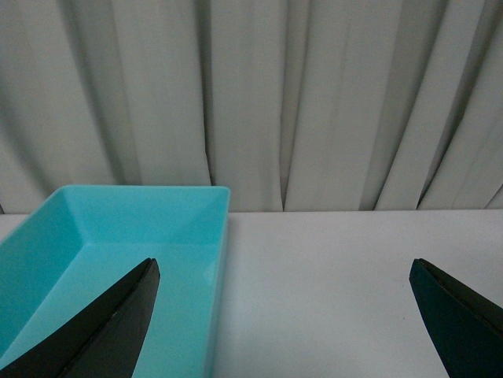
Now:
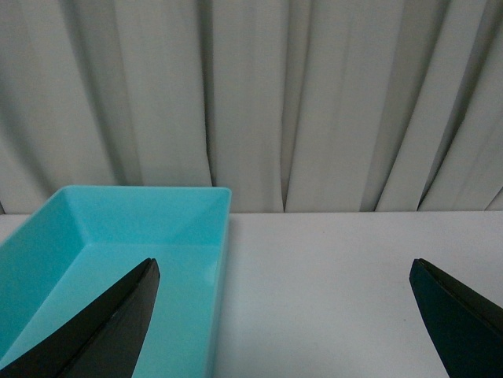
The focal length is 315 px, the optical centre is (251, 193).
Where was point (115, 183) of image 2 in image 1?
[114, 182]
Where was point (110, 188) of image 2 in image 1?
[109, 188]
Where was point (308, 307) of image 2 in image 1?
[307, 306]
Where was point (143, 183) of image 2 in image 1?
[142, 182]
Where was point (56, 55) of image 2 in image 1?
[55, 54]
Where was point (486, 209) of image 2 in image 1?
[485, 207]
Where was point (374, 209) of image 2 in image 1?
[373, 208]
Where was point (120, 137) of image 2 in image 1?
[119, 136]
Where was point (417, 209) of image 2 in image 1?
[417, 208]
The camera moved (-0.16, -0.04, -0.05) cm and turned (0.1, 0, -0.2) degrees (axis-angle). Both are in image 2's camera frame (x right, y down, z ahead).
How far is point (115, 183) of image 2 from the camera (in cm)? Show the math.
In image 1: (114, 182)
Lens distortion: small
Corrected for the turn = (114, 182) rotated by (-0.1, 0, 0.2) degrees = (114, 182)
Shift in x = 114 − 115 = -1 px, too small to triangulate
Depth by eye ≈ 51.7 cm
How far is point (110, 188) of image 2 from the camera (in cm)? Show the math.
In image 1: (109, 188)
Lens distortion: small
Corrected for the turn = (109, 188) rotated by (-0.1, 0, 0.2) degrees = (109, 188)
Shift in x = 109 − 110 = -1 px, too small to triangulate
Depth by eye ≈ 43.2 cm
